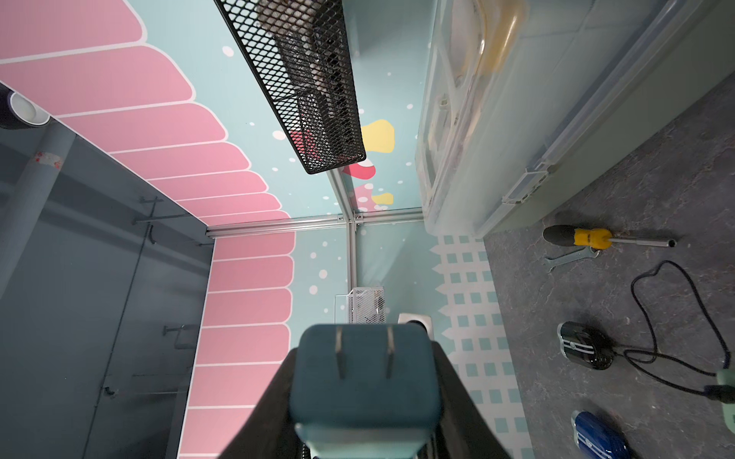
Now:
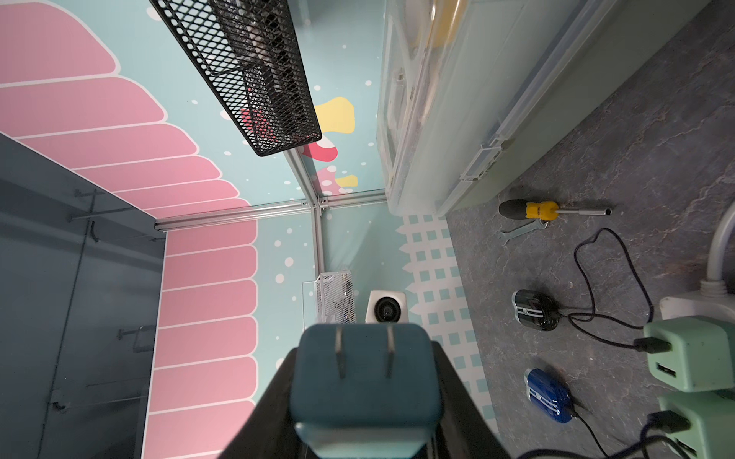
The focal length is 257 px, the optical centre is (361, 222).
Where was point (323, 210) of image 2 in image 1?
[358, 226]
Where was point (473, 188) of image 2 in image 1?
[515, 211]
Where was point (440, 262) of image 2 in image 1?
[476, 285]
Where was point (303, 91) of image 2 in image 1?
[353, 117]
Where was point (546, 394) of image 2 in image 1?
[598, 441]
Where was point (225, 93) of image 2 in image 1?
[284, 115]
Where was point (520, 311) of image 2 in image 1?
[567, 345]
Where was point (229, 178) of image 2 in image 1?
[274, 192]
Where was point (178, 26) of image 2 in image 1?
[257, 66]
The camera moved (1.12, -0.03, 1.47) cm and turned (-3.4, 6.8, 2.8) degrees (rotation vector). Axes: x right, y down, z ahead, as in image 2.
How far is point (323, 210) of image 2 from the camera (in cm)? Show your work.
Match in image 1: (358, 226)
Lens distortion: small
Corrected for the turn = (358, 226) rotated by (3.4, -6.8, -2.8) degrees = (327, 212)
Shift in x = 327 - 323 = 4 px, too small to triangulate
Depth by eye: about 90.5 cm
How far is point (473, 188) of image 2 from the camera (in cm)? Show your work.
Match in image 1: (515, 211)
Lens distortion: small
Corrected for the turn = (515, 211) rotated by (3.4, -6.8, -2.8) degrees = (476, 190)
Shift in x = 476 - 473 = 3 px, too small to triangulate
Depth by eye: about 42.3 cm
